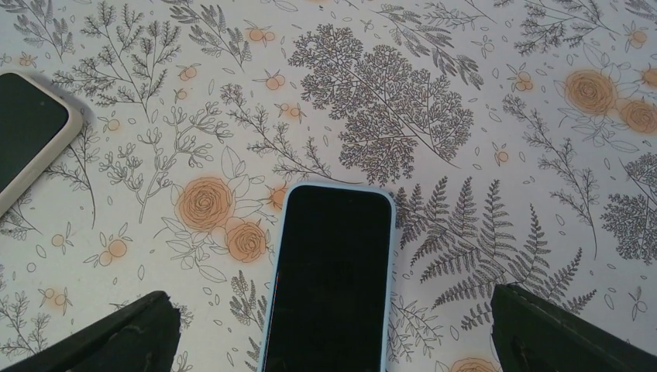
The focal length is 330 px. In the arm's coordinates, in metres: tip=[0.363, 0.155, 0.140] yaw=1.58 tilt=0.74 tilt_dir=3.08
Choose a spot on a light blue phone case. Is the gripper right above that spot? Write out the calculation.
Light blue phone case: at (339, 186)
Going straight down, the gripper lands at: (327, 297)
Error right in the picture ~ 0.009 m
Error up in the picture ~ 0.073 m
Picture right, in the arm's axes = (cos(yaw), sin(yaw)) = (cos(1.58), sin(1.58)) = (-0.009, 1.000)
Picture up, in the arm's axes = (-sin(yaw), cos(yaw)) = (-1.000, -0.009)
Move = error right * picture right + error up * picture up = 0.009 * (-0.009, 1.000) + 0.073 * (-1.000, -0.009) = (-0.073, 0.008) m
Goal = tip + move = (0.363, 0.155) + (-0.073, 0.008) = (0.290, 0.163) m
Length of the move = sqrt((-0.073)**2 + 0.008**2) = 0.073 m
Lined up (within 0.02 m)? 0.073 >= 0.02, so no
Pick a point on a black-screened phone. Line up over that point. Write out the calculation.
Black-screened phone: at (333, 264)
Going straight down, the gripper lands at: (327, 297)
Error right in the picture ~ 0.004 m
Error up in the picture ~ 0.021 m
Picture right, in the arm's axes = (cos(yaw), sin(yaw)) = (cos(1.58), sin(1.58)) = (-0.009, 1.000)
Picture up, in the arm's axes = (-sin(yaw), cos(yaw)) = (-1.000, -0.009)
Move = error right * picture right + error up * picture up = 0.004 * (-0.009, 1.000) + 0.021 * (-1.000, -0.009) = (-0.021, 0.004) m
Goal = tip + move = (0.363, 0.155) + (-0.021, 0.004) = (0.342, 0.159) m
Length of the move = sqrt((-0.021)**2 + 0.004**2) = 0.021 m
Lined up to begin with (within 0.02 m)? 0.021 >= 0.02, so no
